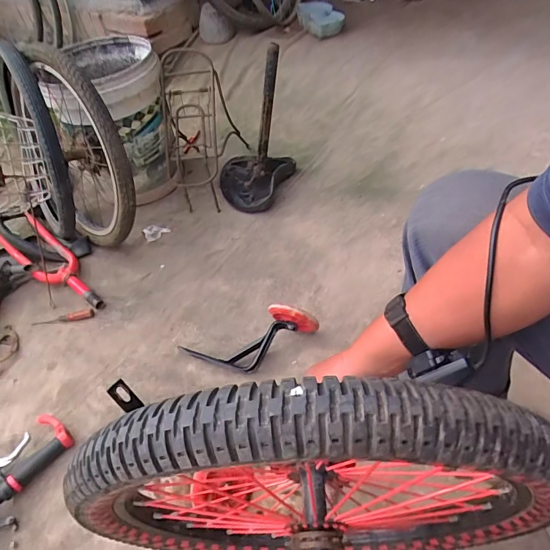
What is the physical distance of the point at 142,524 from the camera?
488 mm

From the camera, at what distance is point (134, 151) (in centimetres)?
113.2

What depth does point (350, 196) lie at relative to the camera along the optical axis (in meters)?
1.141

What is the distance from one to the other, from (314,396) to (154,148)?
1036 millimetres

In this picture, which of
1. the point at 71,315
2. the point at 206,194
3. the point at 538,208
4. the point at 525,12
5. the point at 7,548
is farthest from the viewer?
the point at 525,12

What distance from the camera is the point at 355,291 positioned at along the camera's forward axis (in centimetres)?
97.0

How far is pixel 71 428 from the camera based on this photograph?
0.814m

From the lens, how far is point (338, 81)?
1340mm

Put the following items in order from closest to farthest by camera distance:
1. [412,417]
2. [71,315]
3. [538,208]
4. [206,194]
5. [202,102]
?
1. [412,417]
2. [538,208]
3. [71,315]
4. [202,102]
5. [206,194]

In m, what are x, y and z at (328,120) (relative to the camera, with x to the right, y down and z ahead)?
(0.166, -0.477, 1.295)

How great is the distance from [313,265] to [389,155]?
0.416 meters

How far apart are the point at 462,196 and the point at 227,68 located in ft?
4.086

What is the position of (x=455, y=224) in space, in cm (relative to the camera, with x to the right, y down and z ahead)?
(18.3, -5.1, 42.6)

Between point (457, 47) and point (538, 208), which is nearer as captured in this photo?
point (538, 208)

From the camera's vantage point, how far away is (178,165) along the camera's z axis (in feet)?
3.731

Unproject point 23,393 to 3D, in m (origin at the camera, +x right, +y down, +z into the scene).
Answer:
(-0.521, 0.245, 0.870)

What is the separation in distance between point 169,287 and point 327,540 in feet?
2.409

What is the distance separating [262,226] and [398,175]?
0.395m

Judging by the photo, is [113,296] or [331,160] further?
[331,160]

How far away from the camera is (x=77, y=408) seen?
83.6 centimetres

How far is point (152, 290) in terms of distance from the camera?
1036 mm

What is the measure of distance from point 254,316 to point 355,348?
0.493 m

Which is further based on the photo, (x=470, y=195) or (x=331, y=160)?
(x=331, y=160)
